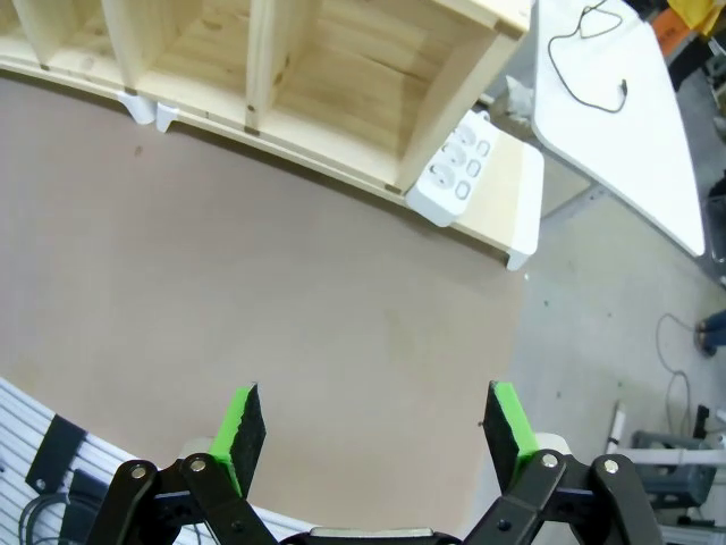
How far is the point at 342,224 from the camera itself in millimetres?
537

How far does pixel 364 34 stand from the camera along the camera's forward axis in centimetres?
48.8

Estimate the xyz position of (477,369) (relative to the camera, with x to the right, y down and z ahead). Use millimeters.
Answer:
(153, 120, 532)

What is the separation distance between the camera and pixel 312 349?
483mm

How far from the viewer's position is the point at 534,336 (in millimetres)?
1606

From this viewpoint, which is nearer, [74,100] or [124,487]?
[124,487]

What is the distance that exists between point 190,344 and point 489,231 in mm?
407

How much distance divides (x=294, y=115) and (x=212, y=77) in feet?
0.417

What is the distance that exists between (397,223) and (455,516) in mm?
405

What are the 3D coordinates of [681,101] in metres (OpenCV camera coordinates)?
(2.993, -1.688, 2.758)

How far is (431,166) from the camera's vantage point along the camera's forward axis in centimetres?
49.3

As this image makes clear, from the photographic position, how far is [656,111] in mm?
924

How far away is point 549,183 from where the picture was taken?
5.962ft

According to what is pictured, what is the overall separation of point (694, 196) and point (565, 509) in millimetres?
1191

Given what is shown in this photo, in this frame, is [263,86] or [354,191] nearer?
[263,86]

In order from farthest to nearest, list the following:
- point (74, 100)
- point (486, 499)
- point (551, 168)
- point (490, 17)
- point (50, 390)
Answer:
point (551, 168), point (486, 499), point (74, 100), point (50, 390), point (490, 17)

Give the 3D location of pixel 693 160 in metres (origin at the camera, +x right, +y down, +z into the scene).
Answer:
(2.794, -1.017, 2.557)

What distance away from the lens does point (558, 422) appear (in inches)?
60.24

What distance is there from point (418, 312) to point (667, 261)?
238.2cm

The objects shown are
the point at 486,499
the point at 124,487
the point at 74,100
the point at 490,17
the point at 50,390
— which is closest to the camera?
the point at 124,487

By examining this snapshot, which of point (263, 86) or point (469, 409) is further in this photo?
point (469, 409)

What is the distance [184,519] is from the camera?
3.45 inches

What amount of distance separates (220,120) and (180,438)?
0.386 metres
